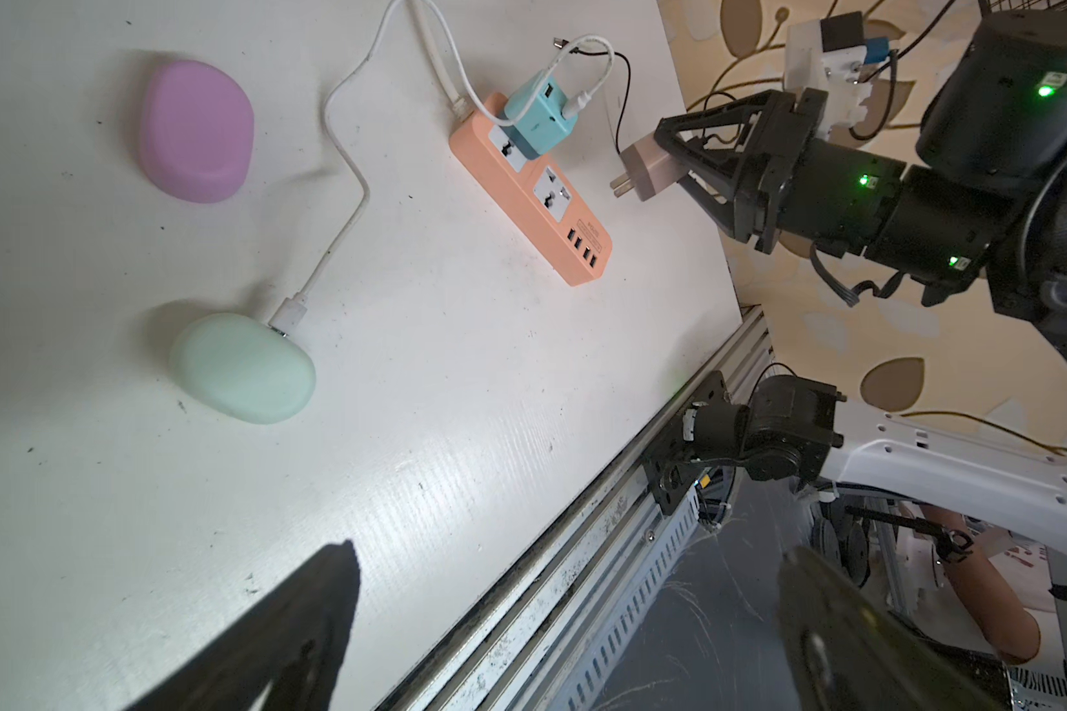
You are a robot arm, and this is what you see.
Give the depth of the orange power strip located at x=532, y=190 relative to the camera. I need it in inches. about 13.2 inches
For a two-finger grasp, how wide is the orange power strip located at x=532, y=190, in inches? about 2.2 inches
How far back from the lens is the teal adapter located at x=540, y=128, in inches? about 12.1 inches
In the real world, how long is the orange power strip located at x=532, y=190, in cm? about 15.8 centimeters
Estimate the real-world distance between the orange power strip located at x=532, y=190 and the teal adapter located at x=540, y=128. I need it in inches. about 1.8 inches
